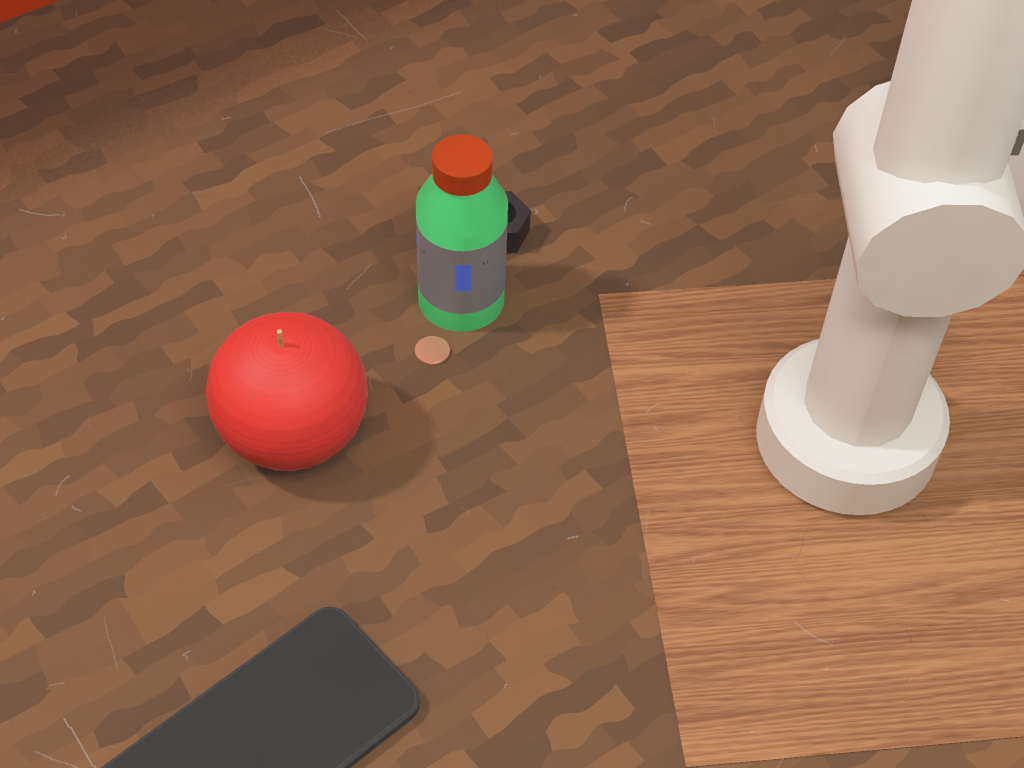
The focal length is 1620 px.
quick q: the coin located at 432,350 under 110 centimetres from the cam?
yes
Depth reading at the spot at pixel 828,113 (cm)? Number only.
98
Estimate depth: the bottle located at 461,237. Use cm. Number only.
81
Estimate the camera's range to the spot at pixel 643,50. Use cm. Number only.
101
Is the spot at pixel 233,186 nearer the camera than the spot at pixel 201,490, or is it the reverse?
spot at pixel 201,490
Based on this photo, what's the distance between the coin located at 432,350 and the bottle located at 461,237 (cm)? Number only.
8
